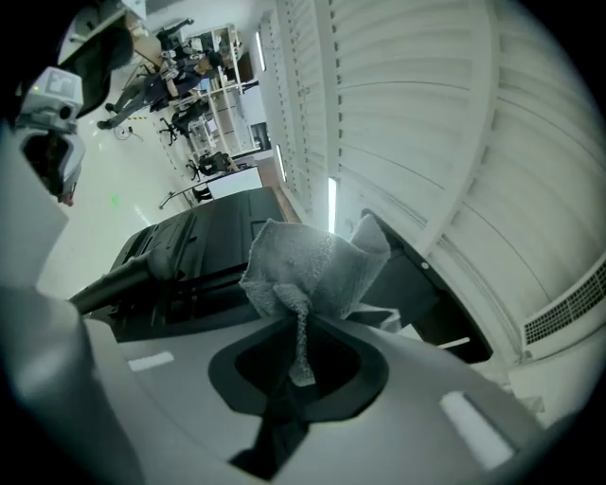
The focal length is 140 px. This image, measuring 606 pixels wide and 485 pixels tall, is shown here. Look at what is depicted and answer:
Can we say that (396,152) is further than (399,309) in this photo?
Yes

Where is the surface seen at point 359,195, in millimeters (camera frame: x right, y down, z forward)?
(774, -653, 1875)

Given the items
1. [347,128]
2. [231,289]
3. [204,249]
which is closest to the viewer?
[231,289]

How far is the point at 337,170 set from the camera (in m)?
2.117

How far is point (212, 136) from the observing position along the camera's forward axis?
9.785ft

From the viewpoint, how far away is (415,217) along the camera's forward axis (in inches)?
44.76

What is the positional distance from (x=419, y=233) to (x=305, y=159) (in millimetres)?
3098

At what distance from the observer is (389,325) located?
0.113 m

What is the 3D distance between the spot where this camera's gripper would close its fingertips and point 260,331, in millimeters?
38

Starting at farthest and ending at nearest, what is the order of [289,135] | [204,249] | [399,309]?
[289,135]
[204,249]
[399,309]

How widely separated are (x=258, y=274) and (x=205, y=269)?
22.3cm

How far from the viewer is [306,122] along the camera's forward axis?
7.995ft

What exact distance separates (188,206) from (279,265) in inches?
142.20

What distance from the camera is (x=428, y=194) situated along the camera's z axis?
93.0 centimetres

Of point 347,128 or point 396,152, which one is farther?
point 347,128

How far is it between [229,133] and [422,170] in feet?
15.895

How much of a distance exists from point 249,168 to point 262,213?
6.993ft

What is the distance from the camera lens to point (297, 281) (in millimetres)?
114

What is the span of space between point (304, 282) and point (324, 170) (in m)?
2.836

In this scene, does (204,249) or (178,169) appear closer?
(204,249)

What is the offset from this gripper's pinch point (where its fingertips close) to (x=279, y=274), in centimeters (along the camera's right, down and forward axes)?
(-1.3, -2.6, 1.0)

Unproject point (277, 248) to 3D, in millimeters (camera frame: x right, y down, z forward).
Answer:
(-23, 6, 124)

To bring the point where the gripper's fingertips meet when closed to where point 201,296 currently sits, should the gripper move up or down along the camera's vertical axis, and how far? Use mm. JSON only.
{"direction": "down", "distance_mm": 38}

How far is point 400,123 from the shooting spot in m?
0.878

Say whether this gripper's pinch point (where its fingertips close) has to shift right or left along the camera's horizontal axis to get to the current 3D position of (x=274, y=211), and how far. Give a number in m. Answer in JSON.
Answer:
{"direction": "left", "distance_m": 0.090}

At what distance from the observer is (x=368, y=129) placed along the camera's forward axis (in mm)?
1229

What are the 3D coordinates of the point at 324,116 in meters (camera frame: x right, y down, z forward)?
(0.273, -1.689, 1.553)
